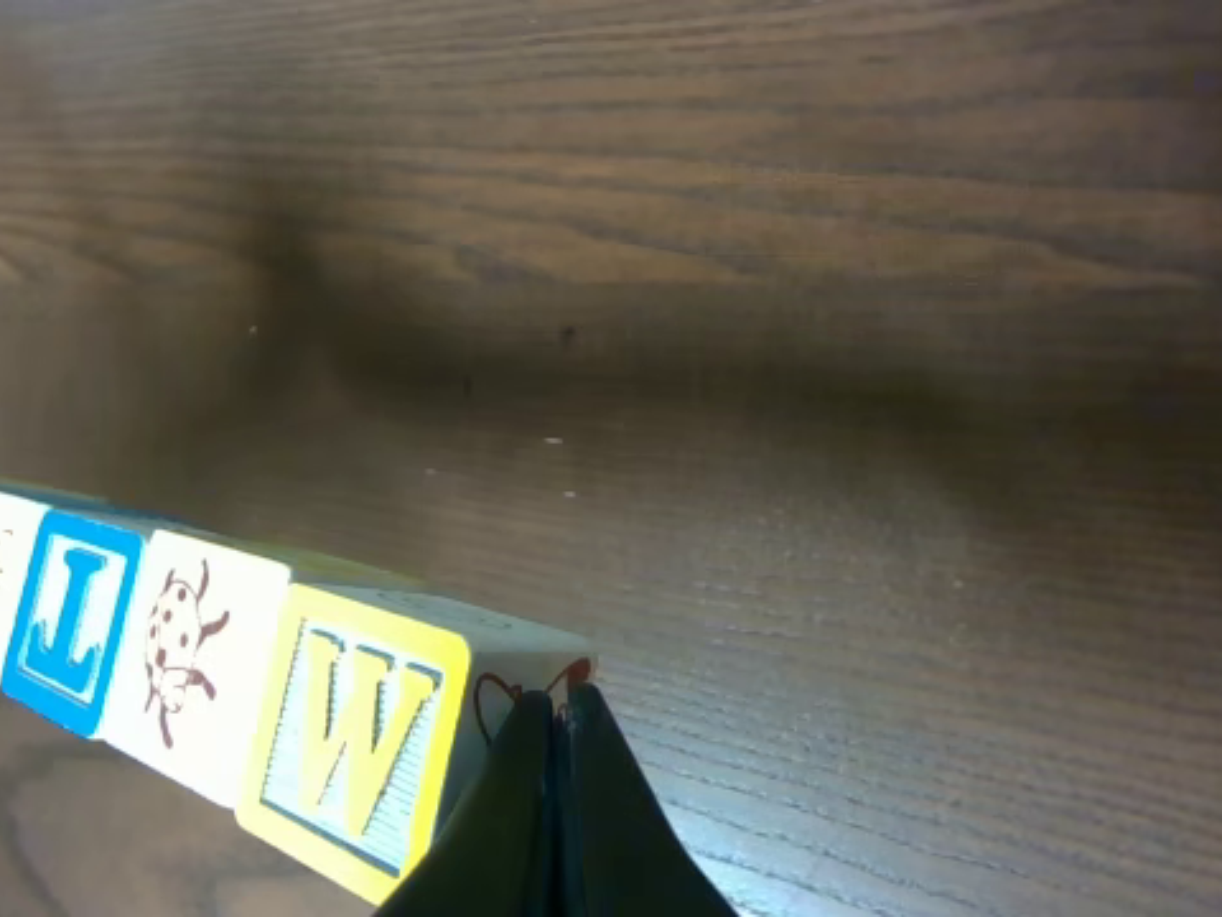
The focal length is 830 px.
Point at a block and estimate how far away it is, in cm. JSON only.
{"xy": [212, 589], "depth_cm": 11.0}
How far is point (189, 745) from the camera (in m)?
0.106
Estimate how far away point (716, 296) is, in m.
0.243
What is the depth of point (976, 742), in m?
0.193
